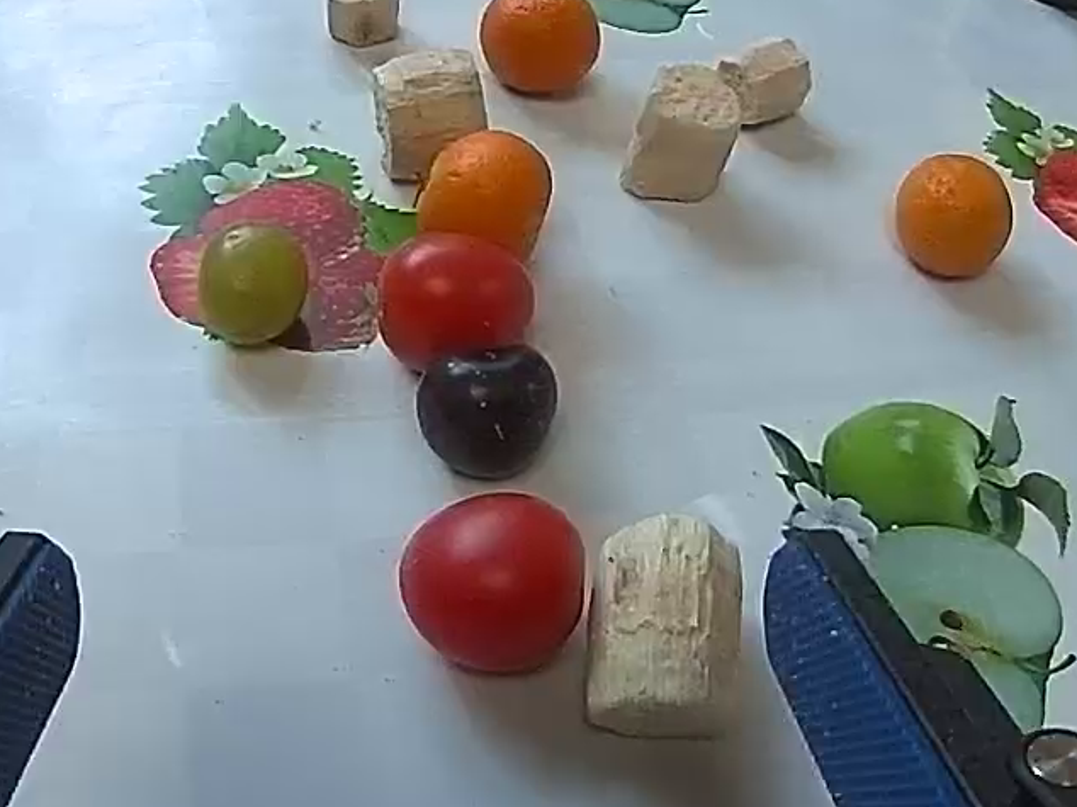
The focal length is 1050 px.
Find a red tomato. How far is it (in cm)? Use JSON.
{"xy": [493, 571], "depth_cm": 16.8}
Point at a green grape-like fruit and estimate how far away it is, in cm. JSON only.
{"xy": [248, 272], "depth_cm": 22.6}
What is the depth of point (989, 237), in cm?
25.4
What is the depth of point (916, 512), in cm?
21.0
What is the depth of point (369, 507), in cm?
20.7
